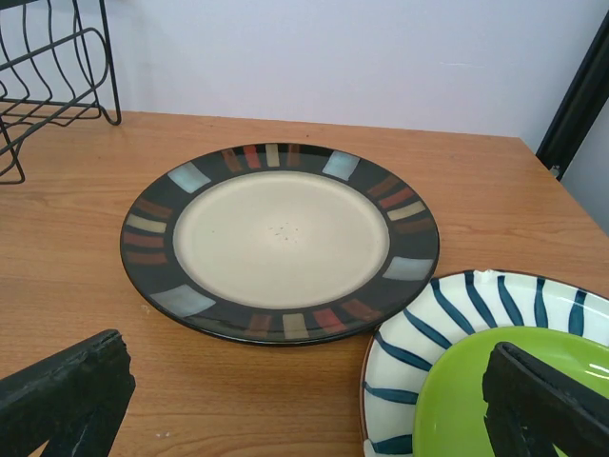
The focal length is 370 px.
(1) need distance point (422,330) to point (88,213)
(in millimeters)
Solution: Roughly 271 millimeters.
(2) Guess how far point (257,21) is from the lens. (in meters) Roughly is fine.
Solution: Looks like 0.40 meters.
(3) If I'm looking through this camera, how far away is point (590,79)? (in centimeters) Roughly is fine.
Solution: Point (590,79) sits about 40 centimeters away.
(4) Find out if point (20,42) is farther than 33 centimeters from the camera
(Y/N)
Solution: Y
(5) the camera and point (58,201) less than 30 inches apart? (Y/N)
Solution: Y
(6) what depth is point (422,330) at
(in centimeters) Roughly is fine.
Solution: Close to 22 centimeters.
